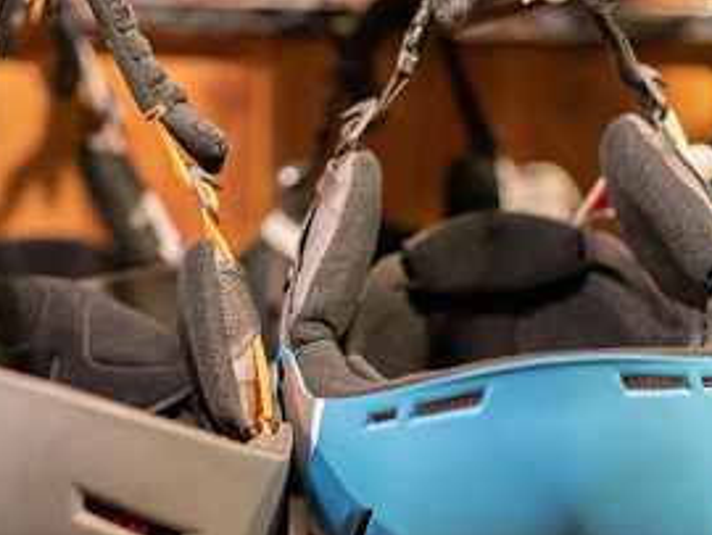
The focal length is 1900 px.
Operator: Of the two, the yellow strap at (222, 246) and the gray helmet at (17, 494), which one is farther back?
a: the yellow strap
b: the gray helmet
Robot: a
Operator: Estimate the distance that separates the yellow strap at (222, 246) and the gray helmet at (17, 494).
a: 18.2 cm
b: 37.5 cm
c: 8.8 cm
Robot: a
